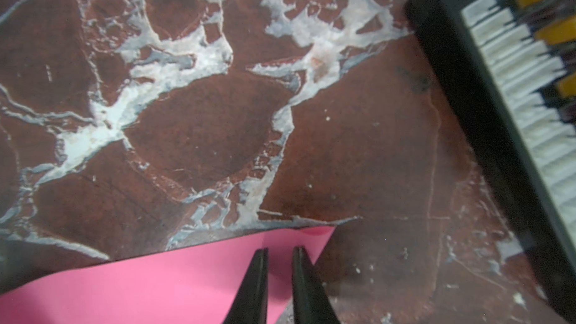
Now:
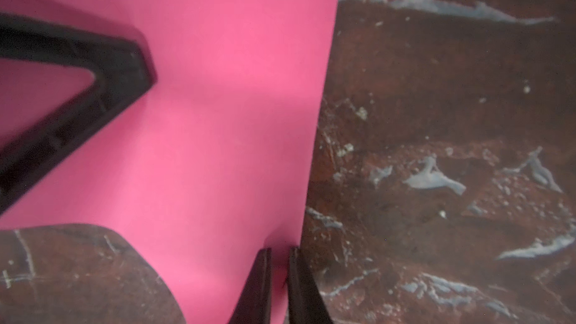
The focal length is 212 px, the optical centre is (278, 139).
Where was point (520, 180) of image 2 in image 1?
out of view
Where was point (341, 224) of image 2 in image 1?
out of view
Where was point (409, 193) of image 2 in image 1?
out of view
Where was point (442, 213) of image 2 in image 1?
out of view
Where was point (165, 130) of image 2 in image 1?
out of view
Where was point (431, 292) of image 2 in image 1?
out of view
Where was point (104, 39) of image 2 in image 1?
moved
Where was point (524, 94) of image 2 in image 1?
[356, 274]
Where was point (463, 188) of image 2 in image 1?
out of view
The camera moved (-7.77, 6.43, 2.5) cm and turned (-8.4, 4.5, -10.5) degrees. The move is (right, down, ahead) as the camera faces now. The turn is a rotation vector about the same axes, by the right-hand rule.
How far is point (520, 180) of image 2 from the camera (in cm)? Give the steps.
Match in image 1: out of view, so can't triangulate
Depth by eye ≈ 8.9 cm
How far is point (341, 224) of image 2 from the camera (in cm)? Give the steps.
Match in image 1: out of view, so can't triangulate
Depth by eye ≈ 9.4 cm
